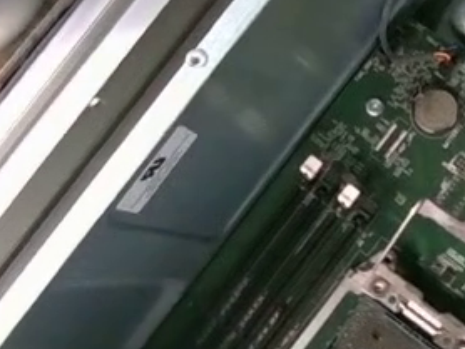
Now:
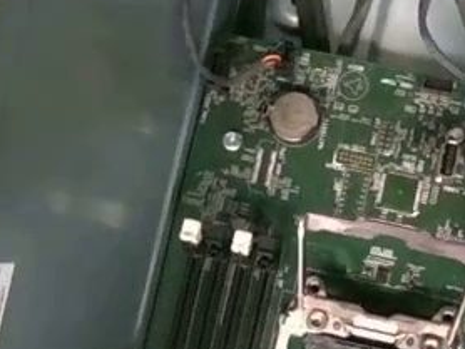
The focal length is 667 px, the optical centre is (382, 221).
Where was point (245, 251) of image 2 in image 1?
[347, 203]
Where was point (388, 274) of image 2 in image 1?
[453, 277]
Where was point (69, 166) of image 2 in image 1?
[264, 76]
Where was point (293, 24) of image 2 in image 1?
out of view
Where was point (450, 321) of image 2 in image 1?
out of view
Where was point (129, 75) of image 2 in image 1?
[334, 22]
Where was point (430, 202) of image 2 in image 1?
out of view
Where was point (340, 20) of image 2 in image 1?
out of view
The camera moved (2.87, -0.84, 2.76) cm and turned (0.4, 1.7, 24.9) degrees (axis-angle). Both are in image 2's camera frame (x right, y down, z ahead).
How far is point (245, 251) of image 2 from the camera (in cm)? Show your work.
Match in image 1: (347, 203)
Lens distortion: small
Corrected for the turn = (347, 203) rotated by (-0.4, -1.7, -24.9) degrees = (324, 228)
Shift in x = 324 - 245 = 79 px
Pixels from centre = 324 - 382 = -58 px
Depth = (focal length · move right - pixels from centre · move ahead) / shift = (667 · 2.87 - (-58) · 2.76) / 79 = (1914.29 - (-160.08)) / 79 = 2074.37 / 79 = 26.3 cm
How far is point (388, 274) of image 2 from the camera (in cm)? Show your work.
Match in image 1: (453, 277)
Lens distortion: small
Corrected for the turn = (453, 277) rotated by (-0.4, -1.7, -24.9) degrees = (452, 251)
Shift in x = 452 - 388 = 64 px
Pixels from centre = 452 - 382 = 70 px
Depth = (focal length · move right - pixels from centre · move ahead) / shift = (667 · 2.87 - 70 · 2.76) / 64 = (1914.29 - 193.2) / 64 = 1721.09 / 64 = 26.9 cm
